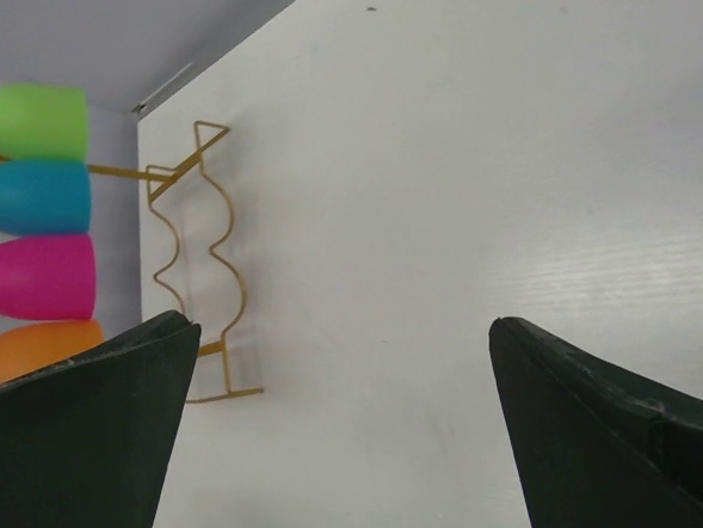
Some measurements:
> How far does the camera sit from the point at (x=568, y=306)?
36.3 cm from the camera.
> Pick the nearer of the point at (x=152, y=278) and the point at (x=389, y=342).
The point at (x=389, y=342) is closer.
> What depth would a depth sensor at the camera report for the point at (x=600, y=324)?
Close to 34.8 cm.
> If you measured from the camera, would the point at (x=228, y=68) or the point at (x=309, y=61) be closer?
The point at (x=309, y=61) is nearer.
> Does the gap between the lens and the point at (x=331, y=307) exceed 28 cm?
Yep.
